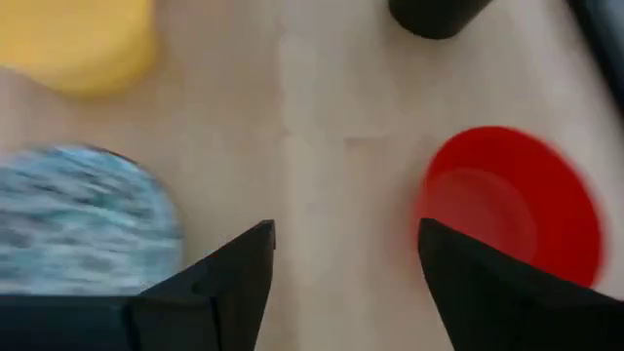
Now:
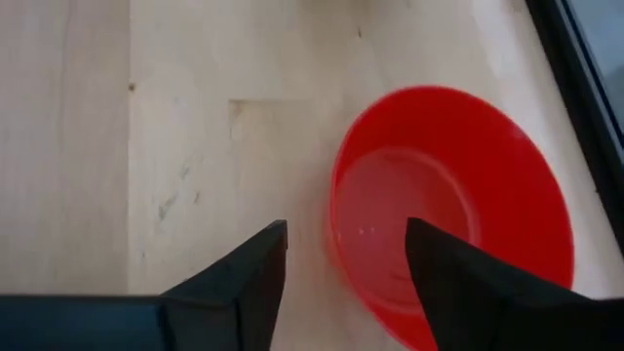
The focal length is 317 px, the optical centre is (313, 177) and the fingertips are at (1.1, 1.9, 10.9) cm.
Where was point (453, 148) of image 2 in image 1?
[512, 169]
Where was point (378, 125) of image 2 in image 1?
[454, 154]
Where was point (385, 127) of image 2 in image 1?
[459, 155]
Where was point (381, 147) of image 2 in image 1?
[457, 168]
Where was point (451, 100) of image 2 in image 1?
[507, 137]
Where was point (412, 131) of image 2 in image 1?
[480, 157]
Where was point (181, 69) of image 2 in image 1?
[313, 119]
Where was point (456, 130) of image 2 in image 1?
[513, 156]
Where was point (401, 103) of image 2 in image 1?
[470, 139]
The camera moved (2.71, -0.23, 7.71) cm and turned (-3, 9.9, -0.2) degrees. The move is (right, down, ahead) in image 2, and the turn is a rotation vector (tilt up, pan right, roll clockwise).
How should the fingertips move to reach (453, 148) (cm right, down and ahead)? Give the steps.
Same point in image 1: (512, 169)
Lens distortion: small, but the shift is too small to rely on once the turn is undone
Depth by eye ≈ 17.3 cm
Right of the camera = (x - centre x) * depth / focal length = (453 - 313) * 17.3 / 317 = 7.6 cm
Down from the camera = (y - centre y) * depth / focal length = (148 - 177) * 17.3 / 317 = -1.6 cm
Offset = (right, down, depth) - fingertips = (7.6, -1.6, 17.3) - (1.1, 1.9, 10.9) = (6.5, -3.5, 6.4) cm
If I closed now, would that point be between the fingertips? no
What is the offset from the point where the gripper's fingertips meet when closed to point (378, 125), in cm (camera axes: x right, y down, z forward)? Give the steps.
Same point in image 1: (454, 154)
Lens distortion: small
Without the rotation = (454, 154) rotated by (3, -9.9, 0.2) degrees = (393, 139)
Parallax in x = 393 - 378 = 15 px
Pixels from centre = 393 - 313 = 80 px
Depth = (focal length * move right - pixels from centre * move ahead) / parallax = (317 * 2.71 - 80 * 7.71) / 15 = (859.07 - 616.8) / 15 = 242.27 / 15 = 16.2 cm
Right of the camera = (x - centre x) * depth / focal length = (378 - 313) * 16.2 / 317 = 3.3 cm
Down from the camera = (y - centre y) * depth / focal length = (125 - 177) * 16.2 / 317 = -2.7 cm
Offset = (right, down, depth) - fingertips = (3.3, -2.7, 16.2) - (1.1, 1.9, 10.9) = (2.2, -4.6, 5.3) cm
If I closed now, would that point be between the fingertips? no
